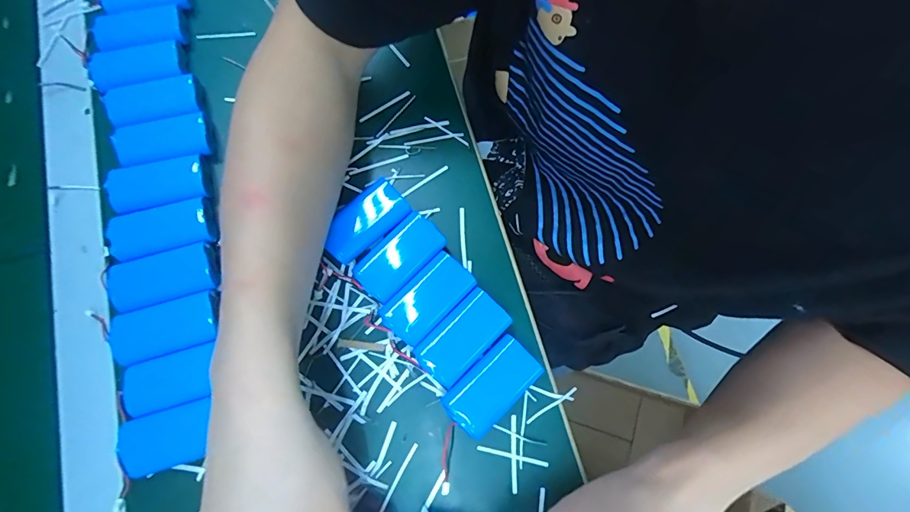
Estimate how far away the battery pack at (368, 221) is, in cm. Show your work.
Edge pixels: (327, 252), (399, 192)
Real span ≈ 7.2 cm
Span in the image = √((399 − 327)² + (252 − 192)²) = 94 px
Focal length ≈ 430 px
Distance from the camera = focal length × real span ÷ span in the image = 430 × 7.2 ÷ 94 = 32.9 cm
